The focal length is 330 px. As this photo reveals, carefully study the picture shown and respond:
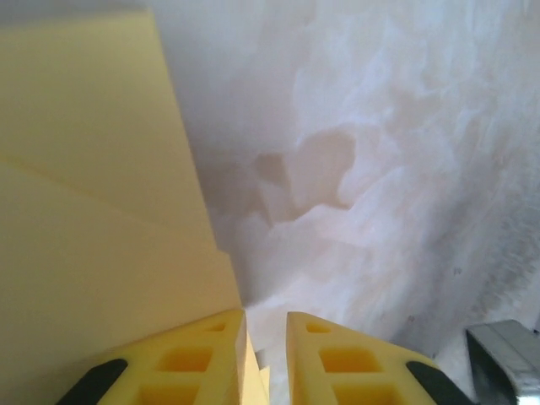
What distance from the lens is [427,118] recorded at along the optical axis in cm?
12.9

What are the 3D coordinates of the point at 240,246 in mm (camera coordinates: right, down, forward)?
(-7, 11, 90)

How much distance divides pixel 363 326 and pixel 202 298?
93 mm

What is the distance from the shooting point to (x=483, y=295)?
270 millimetres

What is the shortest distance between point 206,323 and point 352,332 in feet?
0.114

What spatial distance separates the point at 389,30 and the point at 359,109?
0.082 ft

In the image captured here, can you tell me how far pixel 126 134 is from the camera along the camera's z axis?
0.207 ft

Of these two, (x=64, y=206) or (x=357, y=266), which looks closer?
(x=64, y=206)

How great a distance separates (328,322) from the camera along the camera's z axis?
0.082 metres

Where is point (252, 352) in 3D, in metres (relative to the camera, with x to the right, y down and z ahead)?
(-0.004, 0.047, 0.106)

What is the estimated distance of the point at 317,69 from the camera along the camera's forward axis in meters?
0.087

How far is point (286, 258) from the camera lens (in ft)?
0.338

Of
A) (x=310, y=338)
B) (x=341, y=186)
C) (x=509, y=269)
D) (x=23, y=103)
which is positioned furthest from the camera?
(x=509, y=269)

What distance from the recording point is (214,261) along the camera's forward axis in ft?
0.281

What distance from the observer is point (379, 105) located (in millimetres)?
107

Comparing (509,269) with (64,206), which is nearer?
(64,206)

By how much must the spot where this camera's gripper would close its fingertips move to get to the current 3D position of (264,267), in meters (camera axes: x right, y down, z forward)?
(-0.001, -0.016, 0.004)

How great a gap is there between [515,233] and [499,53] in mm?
181

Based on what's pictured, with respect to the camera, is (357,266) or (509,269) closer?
(357,266)

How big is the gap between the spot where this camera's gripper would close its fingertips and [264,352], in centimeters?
2.3

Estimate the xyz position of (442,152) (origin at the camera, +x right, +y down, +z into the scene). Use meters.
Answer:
(0.079, -0.023, 0.145)

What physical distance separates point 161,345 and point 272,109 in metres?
0.060

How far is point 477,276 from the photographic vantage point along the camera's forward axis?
9.48 inches

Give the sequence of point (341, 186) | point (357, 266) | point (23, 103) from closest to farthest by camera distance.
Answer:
point (23, 103) → point (341, 186) → point (357, 266)

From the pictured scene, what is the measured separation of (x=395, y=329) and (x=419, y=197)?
0.249 ft

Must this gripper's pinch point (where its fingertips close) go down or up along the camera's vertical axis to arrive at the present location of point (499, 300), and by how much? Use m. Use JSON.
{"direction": "down", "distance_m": 0.056}

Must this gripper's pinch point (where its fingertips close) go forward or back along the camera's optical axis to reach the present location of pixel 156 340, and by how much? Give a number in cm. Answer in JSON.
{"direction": "back", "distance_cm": 2.1}
